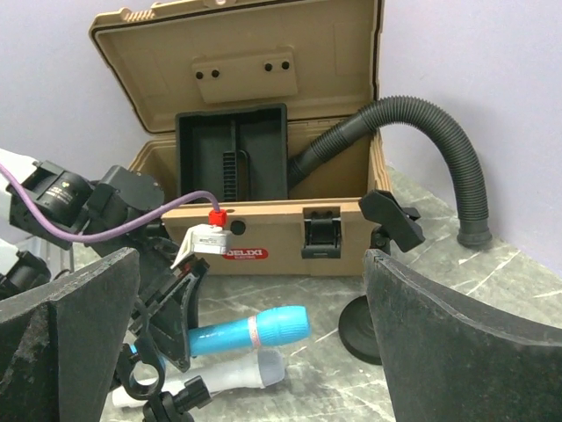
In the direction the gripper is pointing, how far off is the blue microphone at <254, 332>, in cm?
9.6 centimeters

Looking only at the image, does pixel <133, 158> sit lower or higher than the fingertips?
higher

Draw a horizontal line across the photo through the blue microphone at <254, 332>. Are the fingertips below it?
no

